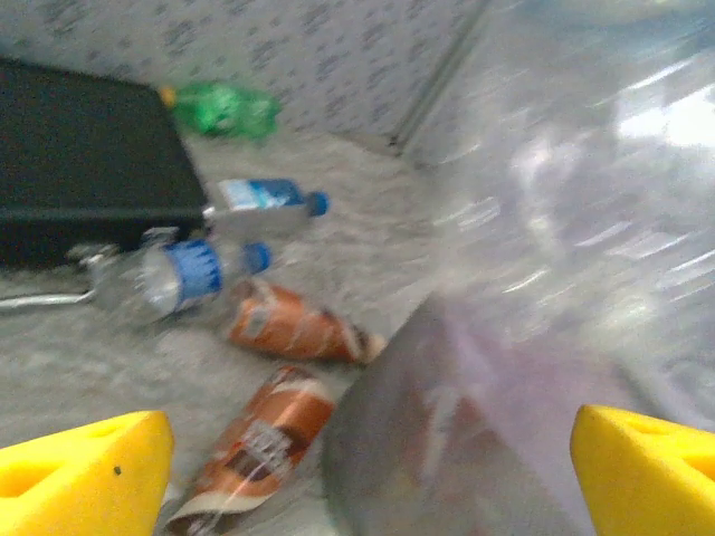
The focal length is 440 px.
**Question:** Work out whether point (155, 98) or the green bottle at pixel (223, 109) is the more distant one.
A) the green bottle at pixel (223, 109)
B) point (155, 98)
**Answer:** A)

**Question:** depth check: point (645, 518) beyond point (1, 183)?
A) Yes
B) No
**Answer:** B)

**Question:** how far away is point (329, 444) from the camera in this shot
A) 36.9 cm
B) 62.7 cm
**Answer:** A)

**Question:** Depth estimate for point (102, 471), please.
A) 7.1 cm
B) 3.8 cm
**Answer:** A)

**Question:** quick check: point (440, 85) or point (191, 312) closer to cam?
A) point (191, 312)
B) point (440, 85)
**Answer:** A)

